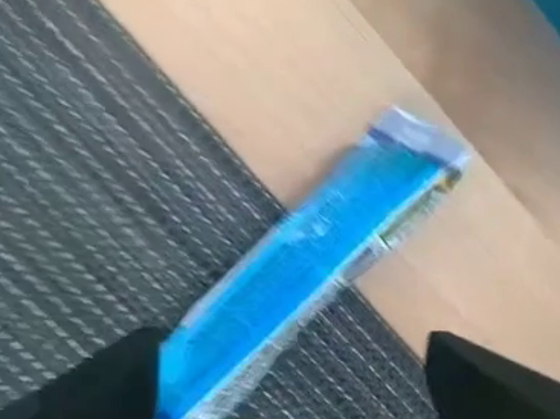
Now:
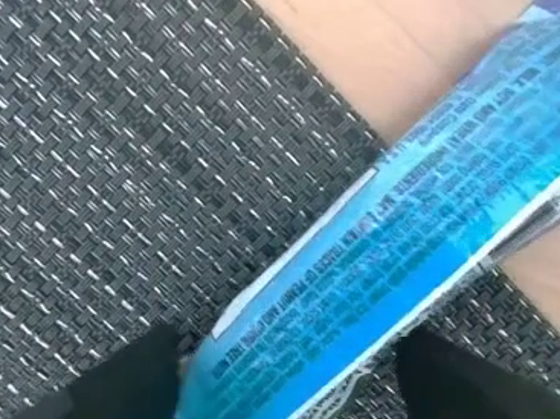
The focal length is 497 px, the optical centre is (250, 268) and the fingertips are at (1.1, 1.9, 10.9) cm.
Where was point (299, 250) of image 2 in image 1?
[235, 274]
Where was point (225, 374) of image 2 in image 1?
[190, 348]
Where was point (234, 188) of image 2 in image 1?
[194, 234]
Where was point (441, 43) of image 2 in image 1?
[317, 153]
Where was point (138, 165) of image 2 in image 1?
[133, 218]
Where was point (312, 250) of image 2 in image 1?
[244, 275]
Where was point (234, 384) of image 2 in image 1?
[196, 356]
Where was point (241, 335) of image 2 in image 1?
[200, 325]
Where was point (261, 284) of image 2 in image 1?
[211, 295]
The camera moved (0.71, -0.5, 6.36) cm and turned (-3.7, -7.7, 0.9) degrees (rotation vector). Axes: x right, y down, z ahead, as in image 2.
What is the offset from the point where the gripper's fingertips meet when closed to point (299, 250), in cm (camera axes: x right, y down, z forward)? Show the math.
Same point in image 1: (235, 274)
Lens distortion: small
With the camera's turn undone = (235, 274) rotated by (3.7, 7.7, -0.9) degrees = (302, 241)
Parallax in y = 241 − 250 = -9 px, too small to triangulate
Depth ≈ 9.6 cm
Right of the camera = (x − centre x) × depth ÷ focal length = (299 − 250) × 9.6 ÷ 497 = 0.9 cm
Down from the camera = (y − centre y) × depth ÷ focal length = (250 − 268) × 9.6 ÷ 497 = -0.3 cm
Offset = (right, down, depth) − fingertips = (0.9, -0.3, 9.6) − (1.1, 1.9, 10.9) = (-0.2, -2.2, -1.3) cm
Is that point where the fingertips would close? no
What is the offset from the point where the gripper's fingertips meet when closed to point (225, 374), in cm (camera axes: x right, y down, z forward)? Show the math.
Same point in image 1: (190, 348)
Lens distortion: small
With the camera's turn undone = (190, 348) rotated by (3.7, 7.7, -0.9) degrees = (258, 315)
Parallax in y = 315 − 374 = -59 px
Pixels from centre = 315 − 268 = 47 px
Depth = (focal length × move down − pixels from centre × move ahead) ÷ parallax = (497 × (-0.5) − 47 × 6.36) ÷ (-59) = (-248.5 − 298.92) ÷ (-59) = -547.42 ÷ (-59) = 9.3 cm
Right of the camera = (x − centre x) × depth ÷ focal length = (225 − 250) × 9.3 ÷ 497 = -0.5 cm
Down from the camera = (y − centre y) × depth ÷ focal length = (374 − 268) × 9.3 ÷ 497 = 2.0 cm
Offset = (right, down, depth) − fingertips = (-0.5, 2.0, 9.3) − (1.1, 1.9, 10.9) = (-1.6, 0.1, -1.6) cm
Is that point where the fingertips would close? yes
